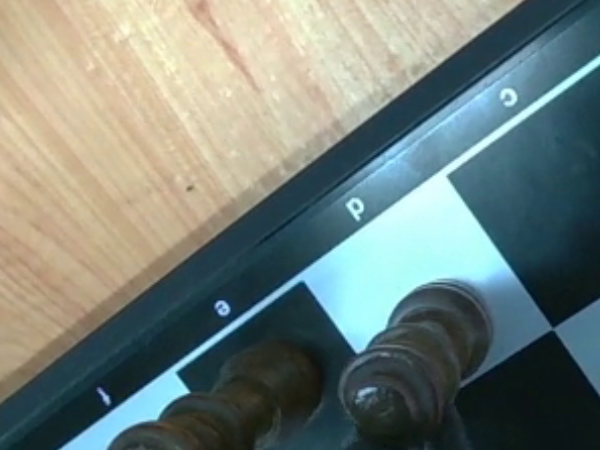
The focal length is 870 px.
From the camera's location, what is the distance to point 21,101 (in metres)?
0.188

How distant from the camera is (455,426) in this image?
0.381 feet

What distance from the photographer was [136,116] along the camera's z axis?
0.180 meters

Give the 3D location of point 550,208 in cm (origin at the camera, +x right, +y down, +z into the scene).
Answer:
(4.1, -0.3, 13.9)

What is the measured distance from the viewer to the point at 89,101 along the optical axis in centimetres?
18.3

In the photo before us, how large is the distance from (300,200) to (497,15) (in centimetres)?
4.8

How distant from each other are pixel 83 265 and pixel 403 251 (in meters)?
0.074

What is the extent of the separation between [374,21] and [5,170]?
0.273 feet

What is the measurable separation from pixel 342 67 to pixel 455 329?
57 millimetres

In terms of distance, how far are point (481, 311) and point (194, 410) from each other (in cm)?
4.9

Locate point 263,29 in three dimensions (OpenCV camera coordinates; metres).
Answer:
(-0.006, -0.036, 0.169)

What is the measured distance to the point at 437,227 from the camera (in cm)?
14.6

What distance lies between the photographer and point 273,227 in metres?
0.157

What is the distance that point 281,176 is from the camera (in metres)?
0.172

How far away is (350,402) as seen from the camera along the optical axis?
112 mm

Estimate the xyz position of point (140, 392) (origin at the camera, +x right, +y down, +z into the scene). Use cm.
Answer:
(-2.9, 3.2, 16.9)

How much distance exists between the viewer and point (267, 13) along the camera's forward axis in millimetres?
168
